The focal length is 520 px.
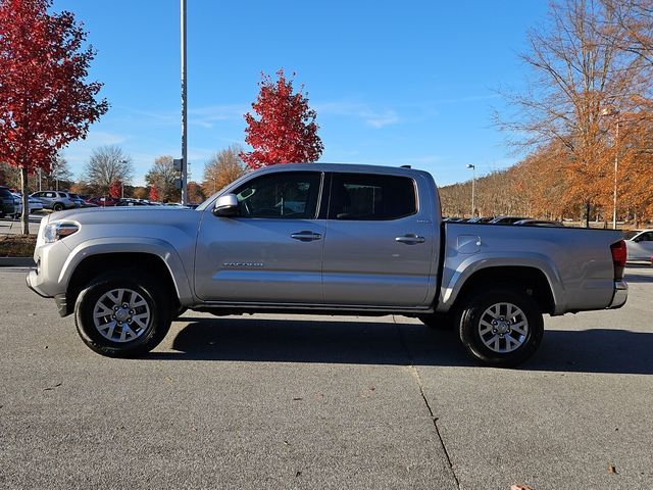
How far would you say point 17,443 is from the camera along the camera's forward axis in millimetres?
3324

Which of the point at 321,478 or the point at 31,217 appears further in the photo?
the point at 31,217

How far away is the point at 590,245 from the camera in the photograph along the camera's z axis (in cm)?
526

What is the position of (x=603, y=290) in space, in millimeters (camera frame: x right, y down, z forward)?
(2805, 460, 5270)

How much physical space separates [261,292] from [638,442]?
3314 mm

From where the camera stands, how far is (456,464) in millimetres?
3225

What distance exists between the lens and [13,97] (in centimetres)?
1395

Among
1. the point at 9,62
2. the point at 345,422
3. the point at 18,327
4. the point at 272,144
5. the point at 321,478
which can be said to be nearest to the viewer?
the point at 321,478

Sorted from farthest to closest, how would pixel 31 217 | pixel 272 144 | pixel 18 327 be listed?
pixel 31 217, pixel 272 144, pixel 18 327

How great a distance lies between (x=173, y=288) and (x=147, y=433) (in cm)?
200

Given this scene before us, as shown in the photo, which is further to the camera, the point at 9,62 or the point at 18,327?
the point at 9,62

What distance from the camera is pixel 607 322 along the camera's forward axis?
26.0ft

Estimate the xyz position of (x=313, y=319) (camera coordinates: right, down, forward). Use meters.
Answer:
(-0.18, 1.05, 7.41)

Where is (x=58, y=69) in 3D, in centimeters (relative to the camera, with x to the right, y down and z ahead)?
(-742, -485, 1441)

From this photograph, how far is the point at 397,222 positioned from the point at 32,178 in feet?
284

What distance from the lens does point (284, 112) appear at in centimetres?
2498

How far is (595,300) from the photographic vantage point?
5.28 metres

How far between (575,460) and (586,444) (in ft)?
1.01

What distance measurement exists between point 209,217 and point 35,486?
2836 millimetres

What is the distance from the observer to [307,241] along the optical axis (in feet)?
16.7

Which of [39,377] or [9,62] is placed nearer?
[39,377]

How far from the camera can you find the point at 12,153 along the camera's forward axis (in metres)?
14.5

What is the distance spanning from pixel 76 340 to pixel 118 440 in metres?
2.78
